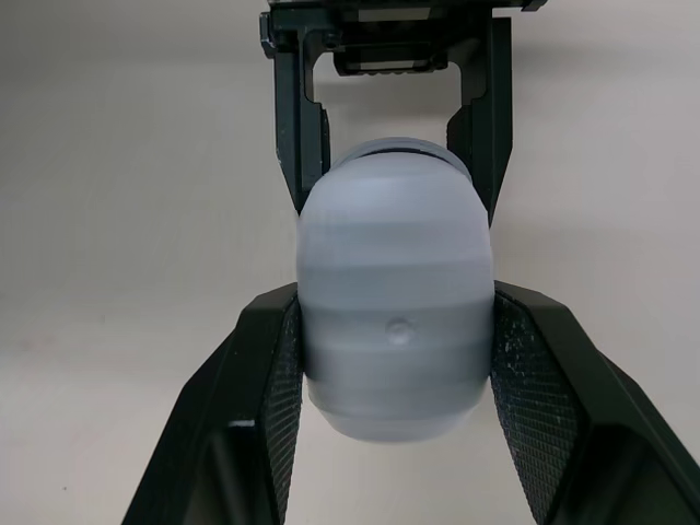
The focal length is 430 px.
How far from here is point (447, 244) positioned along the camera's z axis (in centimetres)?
8.0

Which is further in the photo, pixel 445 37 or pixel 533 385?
pixel 445 37

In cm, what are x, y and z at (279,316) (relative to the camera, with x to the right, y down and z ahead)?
(-1.3, 0.9, 7.5)

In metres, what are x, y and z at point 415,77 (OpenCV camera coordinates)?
(0.024, -0.071, 0.160)

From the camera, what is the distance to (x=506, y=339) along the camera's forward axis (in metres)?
0.080

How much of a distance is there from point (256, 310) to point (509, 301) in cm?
4.7

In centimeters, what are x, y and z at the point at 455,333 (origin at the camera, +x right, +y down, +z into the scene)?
(2.0, 1.3, 8.1)

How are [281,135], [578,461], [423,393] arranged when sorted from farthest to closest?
[281,135]
[423,393]
[578,461]

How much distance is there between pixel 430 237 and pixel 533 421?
0.035m

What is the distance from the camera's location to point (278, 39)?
0.129 m

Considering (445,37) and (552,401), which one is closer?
(552,401)

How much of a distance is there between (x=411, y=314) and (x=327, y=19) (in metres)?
0.095

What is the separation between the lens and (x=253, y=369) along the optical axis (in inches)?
2.52

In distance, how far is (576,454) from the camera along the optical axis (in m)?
0.059

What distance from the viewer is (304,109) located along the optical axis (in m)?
0.128

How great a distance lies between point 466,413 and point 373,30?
0.119 meters

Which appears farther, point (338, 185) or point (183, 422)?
point (338, 185)

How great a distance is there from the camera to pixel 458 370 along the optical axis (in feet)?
0.272

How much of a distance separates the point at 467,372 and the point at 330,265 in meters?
0.034

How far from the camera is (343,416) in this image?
8.5cm

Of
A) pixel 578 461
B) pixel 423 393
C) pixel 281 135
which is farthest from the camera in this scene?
pixel 281 135

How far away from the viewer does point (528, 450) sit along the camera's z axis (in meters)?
0.071

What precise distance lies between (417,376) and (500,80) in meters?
0.093
